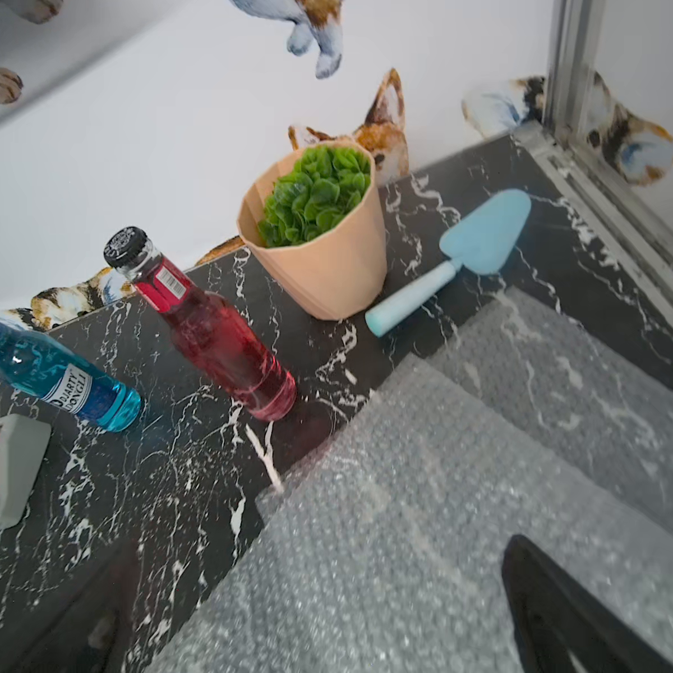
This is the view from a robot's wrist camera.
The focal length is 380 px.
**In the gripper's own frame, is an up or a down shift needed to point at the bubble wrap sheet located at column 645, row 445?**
down

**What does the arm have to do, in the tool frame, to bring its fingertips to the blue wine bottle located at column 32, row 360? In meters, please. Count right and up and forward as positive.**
[-0.274, -0.085, 0.243]

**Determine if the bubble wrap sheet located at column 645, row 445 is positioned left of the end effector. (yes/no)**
no

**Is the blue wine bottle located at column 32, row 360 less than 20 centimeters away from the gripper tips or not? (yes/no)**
no

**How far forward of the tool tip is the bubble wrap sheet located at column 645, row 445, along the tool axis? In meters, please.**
0.141

